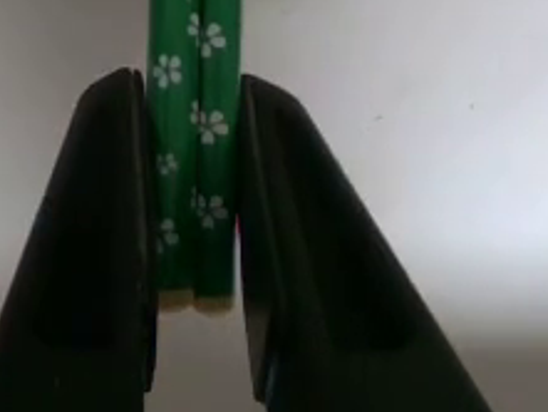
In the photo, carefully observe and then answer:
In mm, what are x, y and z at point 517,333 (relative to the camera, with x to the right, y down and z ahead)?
(62, 33, 232)

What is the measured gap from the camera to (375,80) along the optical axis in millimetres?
197

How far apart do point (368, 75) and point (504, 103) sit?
1.32 inches

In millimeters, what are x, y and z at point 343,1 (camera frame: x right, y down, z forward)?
(15, -47, 188)

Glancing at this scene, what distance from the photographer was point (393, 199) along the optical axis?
21.1cm

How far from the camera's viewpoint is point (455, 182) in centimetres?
21.1

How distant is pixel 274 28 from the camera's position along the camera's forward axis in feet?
0.618

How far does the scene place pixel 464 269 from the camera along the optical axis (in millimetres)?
222

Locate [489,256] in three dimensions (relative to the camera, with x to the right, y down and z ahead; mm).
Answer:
(53, 12, 222)

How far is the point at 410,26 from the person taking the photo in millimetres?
192

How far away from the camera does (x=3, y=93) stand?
18.7 centimetres

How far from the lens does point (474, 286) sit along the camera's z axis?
0.737 ft

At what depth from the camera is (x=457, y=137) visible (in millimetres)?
206
